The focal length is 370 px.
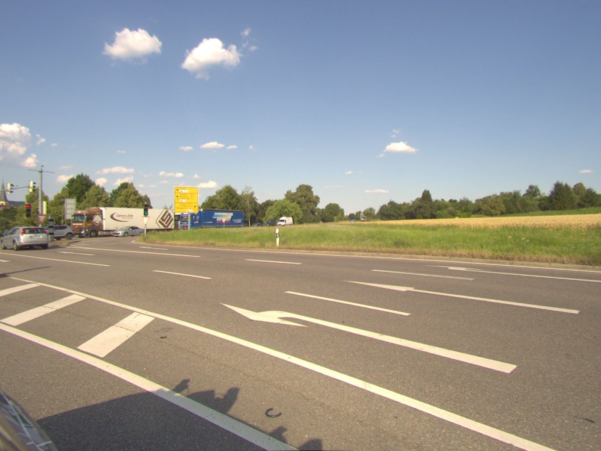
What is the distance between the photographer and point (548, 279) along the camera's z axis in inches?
336

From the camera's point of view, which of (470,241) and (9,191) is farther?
(9,191)

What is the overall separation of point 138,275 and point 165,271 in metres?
1.08

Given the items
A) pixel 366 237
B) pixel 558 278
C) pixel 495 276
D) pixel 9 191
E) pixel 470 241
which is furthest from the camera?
pixel 9 191

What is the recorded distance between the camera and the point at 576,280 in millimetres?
8283

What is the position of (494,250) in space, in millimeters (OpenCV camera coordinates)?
(6530, 830, 12427)

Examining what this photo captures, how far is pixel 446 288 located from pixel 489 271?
293 centimetres

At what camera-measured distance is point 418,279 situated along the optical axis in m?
9.21

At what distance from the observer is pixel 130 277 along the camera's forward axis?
426 inches

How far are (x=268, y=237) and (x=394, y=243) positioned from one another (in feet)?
35.3

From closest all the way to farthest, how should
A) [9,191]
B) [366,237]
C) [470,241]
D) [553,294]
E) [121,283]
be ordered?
[553,294] < [121,283] < [470,241] < [366,237] < [9,191]

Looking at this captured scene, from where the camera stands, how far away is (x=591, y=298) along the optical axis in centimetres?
641

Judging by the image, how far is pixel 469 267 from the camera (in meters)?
11.1

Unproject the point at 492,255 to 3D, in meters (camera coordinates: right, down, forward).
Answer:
(6.21, 0.95, 11.96)

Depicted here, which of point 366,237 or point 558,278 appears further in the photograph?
point 366,237

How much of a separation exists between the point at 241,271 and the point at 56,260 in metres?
10.7

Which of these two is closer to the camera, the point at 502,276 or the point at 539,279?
the point at 539,279

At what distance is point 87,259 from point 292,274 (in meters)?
11.9

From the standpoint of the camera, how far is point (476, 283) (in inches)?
324

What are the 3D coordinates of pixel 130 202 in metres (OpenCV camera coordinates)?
(-31.26, -4.17, 69.97)

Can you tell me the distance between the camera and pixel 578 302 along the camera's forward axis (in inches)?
245

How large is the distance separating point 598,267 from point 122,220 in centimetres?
5594

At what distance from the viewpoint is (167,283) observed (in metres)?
9.62
